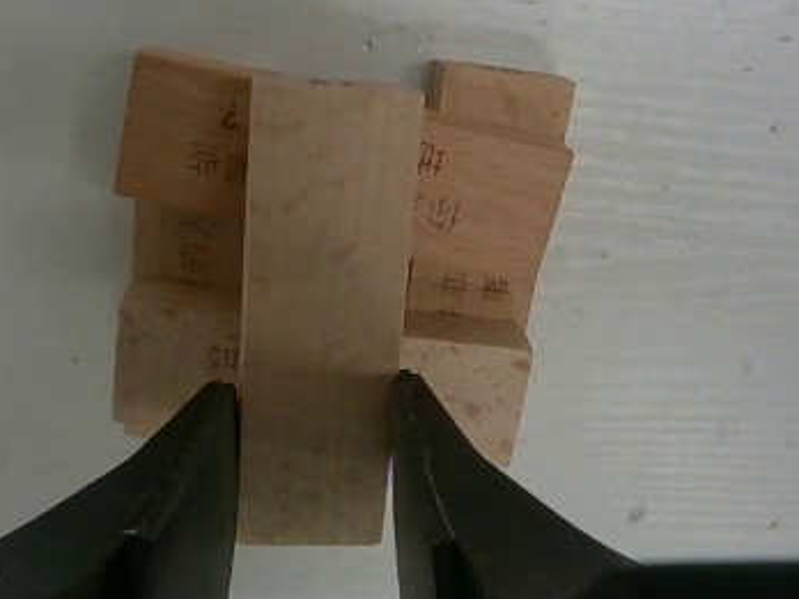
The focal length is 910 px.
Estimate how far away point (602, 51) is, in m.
0.175
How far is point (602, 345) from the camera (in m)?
0.194
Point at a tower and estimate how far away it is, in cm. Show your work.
Position in the image: (494, 214)
Edge pixels: (329, 542), (346, 86)
Size in pixels = √((346 - 329)² + (542 - 86)²) = 456 px
Actual size ≈ 7.4 cm
Depth = focal length · actual size / size in pixels = 910 · 7.4 / 456 = 14.8 cm
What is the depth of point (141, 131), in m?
0.149
